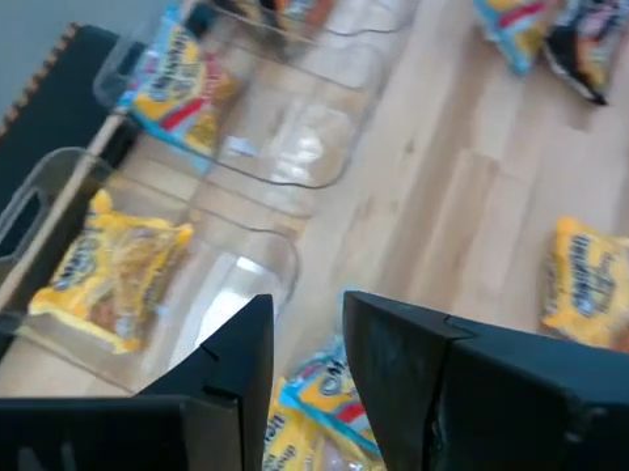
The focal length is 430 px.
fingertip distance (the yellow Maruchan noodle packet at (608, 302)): 43 cm.
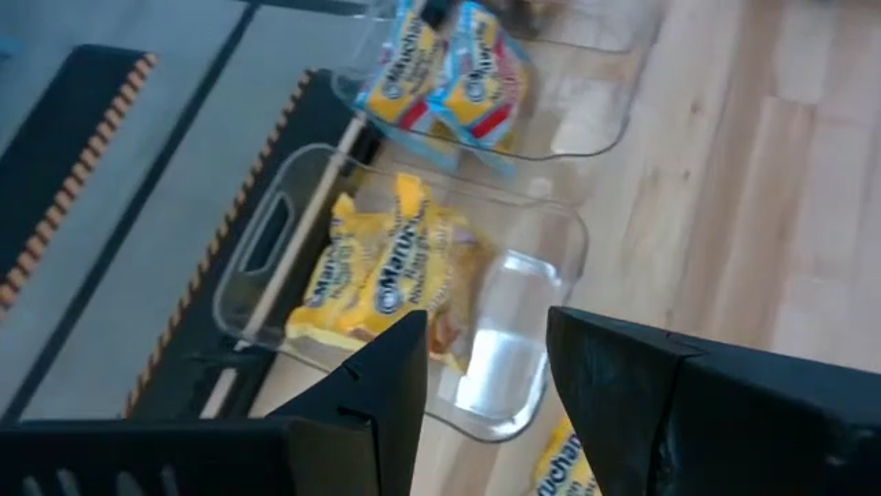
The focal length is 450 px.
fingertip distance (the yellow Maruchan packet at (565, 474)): 27 cm.
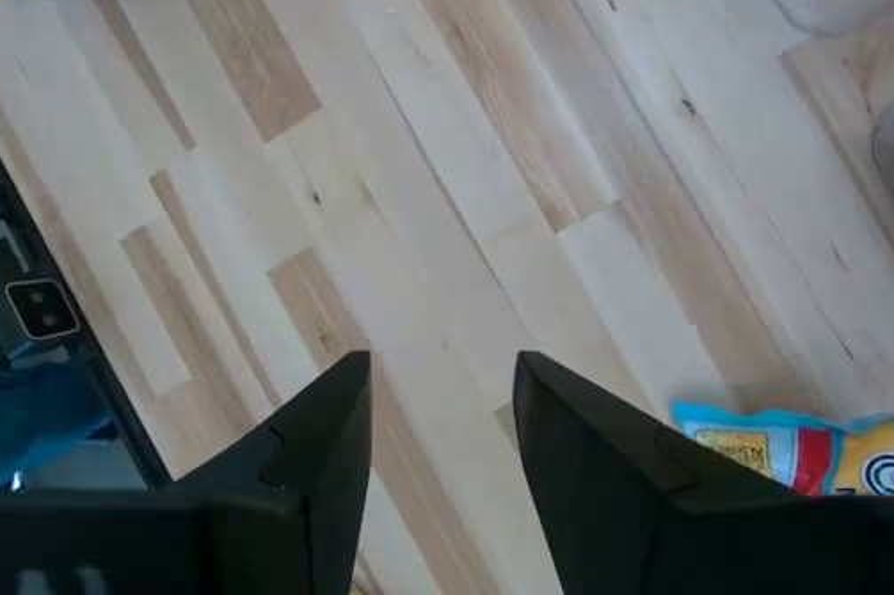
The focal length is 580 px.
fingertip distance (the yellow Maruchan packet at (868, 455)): 28 cm.
